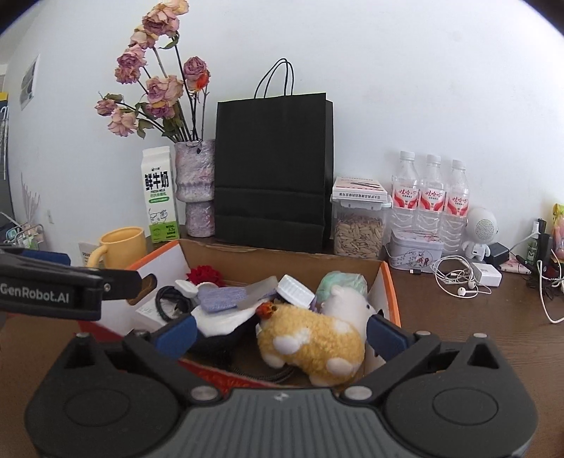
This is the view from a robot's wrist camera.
The camera is separated from the spot at pixel (387, 90) by 46.8 centimetres.
The camera is separated from the spot at pixel (214, 88) by 58.6 centimetres.
The camera is separated from the spot at pixel (302, 250) by 55.0 centimetres.
The camera is separated from the spot at pixel (88, 324) by 21.0 centimetres.
The camera is separated from the spot at pixel (283, 219) by 54.3 centimetres.
The camera is separated from the spot at pixel (201, 141) by 53.6 centimetres.
Taking depth into account, the spot at pixel (201, 141) and the spot at pixel (214, 88) are 19.6 centimetres apart.
